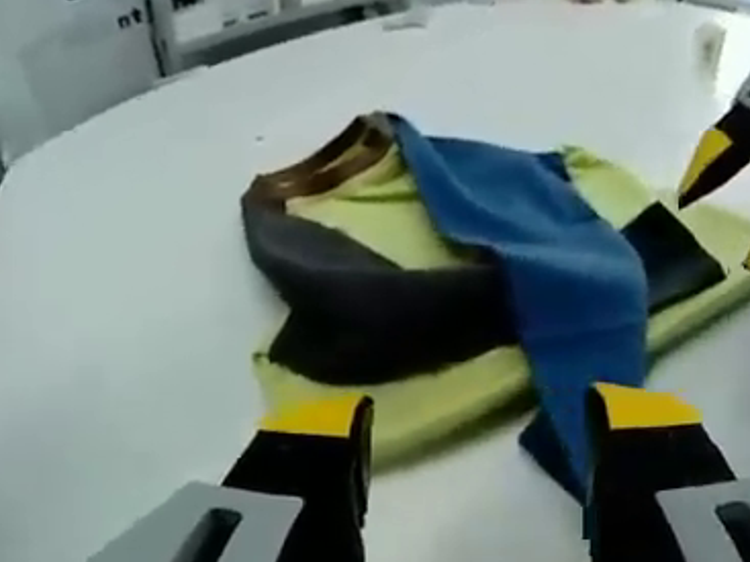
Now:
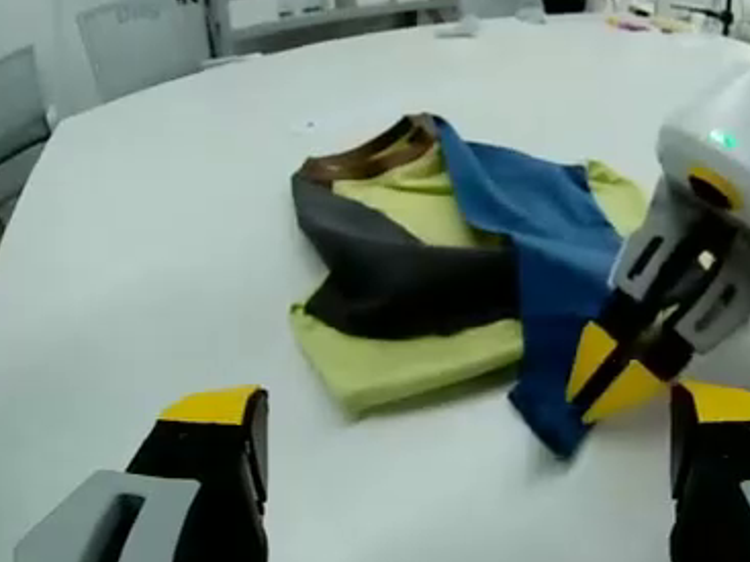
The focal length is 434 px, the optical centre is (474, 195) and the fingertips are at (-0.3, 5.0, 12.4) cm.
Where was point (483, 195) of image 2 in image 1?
[453, 198]
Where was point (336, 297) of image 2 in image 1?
[302, 339]
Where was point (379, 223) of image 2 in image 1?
[340, 245]
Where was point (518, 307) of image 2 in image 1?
[515, 331]
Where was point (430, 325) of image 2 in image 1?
[416, 362]
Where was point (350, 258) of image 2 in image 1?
[312, 291]
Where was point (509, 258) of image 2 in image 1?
[496, 274]
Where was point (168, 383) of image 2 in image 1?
[142, 457]
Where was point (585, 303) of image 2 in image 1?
[592, 316]
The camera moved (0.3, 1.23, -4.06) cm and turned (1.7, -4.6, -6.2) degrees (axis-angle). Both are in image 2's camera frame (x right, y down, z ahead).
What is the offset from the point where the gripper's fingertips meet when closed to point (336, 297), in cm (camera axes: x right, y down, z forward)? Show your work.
In image 1: (302, 339)
Lens distortion: too large to triangulate
Depth by eye ~ 27.3 cm
Right of the camera ~ -9.2 cm
Down from the camera ~ 6.8 cm
Offset = (right, down, depth) - fingertips = (-9.2, 6.8, 27.3) - (-0.3, 5.0, 12.4) = (-8.9, 1.8, 14.9) cm
Between the fingers? no
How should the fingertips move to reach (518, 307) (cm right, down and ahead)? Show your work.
In image 1: (515, 331)
Lens distortion: small
Corrected for the turn = (515, 331) rotated by (-1.7, 4.6, 6.2) degrees = (535, 352)
Parallax in y = 352 - 307 = 45 px
Pixels from centre = 352 - 195 = 157 px
Depth = (focal length * move down - pixels from centre * move ahead) / parallax = (434 * 1.23 - 157 * (-4.06)) / 45 = (533.82 - (-637.42)) / 45 = 1171.24 / 45 = 26.0 cm
Right of the camera ~ 2.7 cm
Down from the camera ~ 6.9 cm
Offset = (right, down, depth) - fingertips = (2.7, 6.9, 26.0) - (-0.3, 5.0, 12.4) = (3.0, 1.9, 13.6) cm
Between the fingers? no
